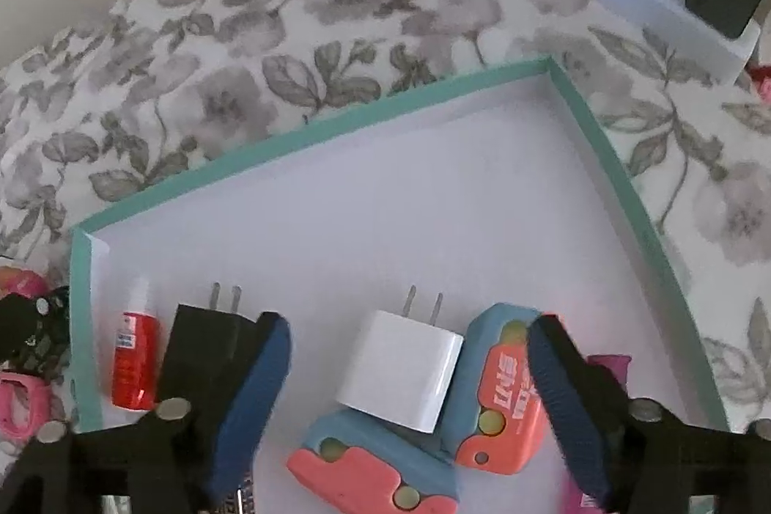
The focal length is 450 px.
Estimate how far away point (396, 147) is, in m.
0.235
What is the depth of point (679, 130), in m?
0.219
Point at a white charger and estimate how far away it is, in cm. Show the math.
Location: (402, 364)
Edge pixels: (357, 339), (453, 371)
Size in pixels = sqrt((453 - 357)^2 + (371 - 339)^2) = 101 px
Actual size: about 3.9 cm
Depth = focal length * actual size / size in pixels = 450 * 3.9 / 101 = 17.4 cm
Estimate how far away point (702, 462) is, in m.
0.055
